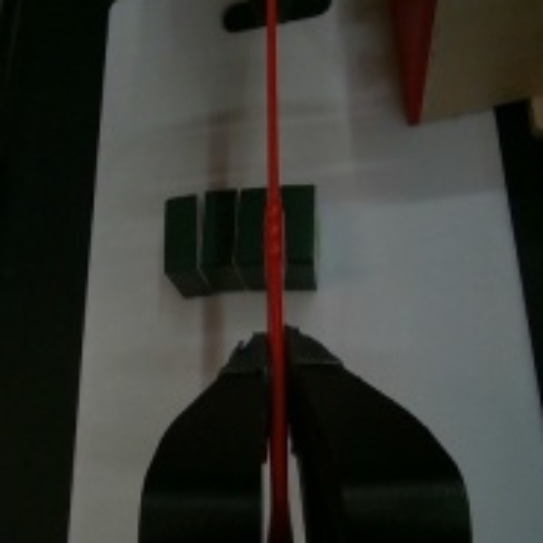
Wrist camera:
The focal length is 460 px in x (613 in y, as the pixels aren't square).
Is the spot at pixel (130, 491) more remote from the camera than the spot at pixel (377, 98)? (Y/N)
N

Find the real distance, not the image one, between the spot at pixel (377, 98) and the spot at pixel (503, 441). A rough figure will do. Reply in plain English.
The estimated distance from the spot at pixel (503, 441) to the spot at pixel (377, 98) is 0.17 m.

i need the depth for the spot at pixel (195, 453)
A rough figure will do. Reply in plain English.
The picture puts the spot at pixel (195, 453) at a depth of 0.08 m.

